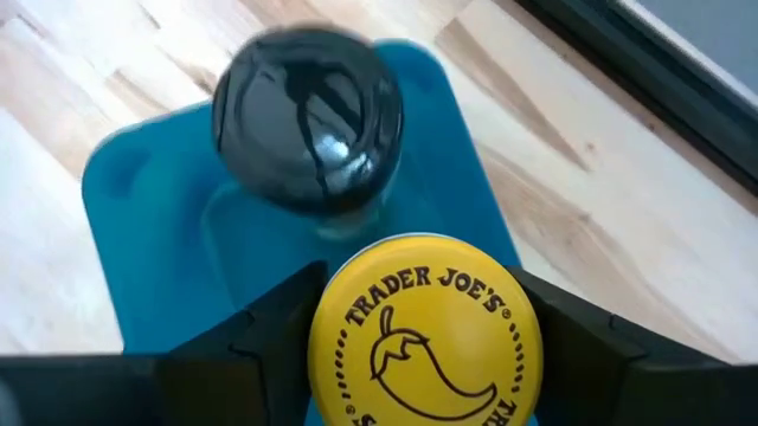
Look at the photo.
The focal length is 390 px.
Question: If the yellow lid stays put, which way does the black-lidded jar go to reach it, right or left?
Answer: right

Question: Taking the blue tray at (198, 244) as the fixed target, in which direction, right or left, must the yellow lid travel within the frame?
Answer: left

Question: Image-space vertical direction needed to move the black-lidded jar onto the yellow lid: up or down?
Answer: down

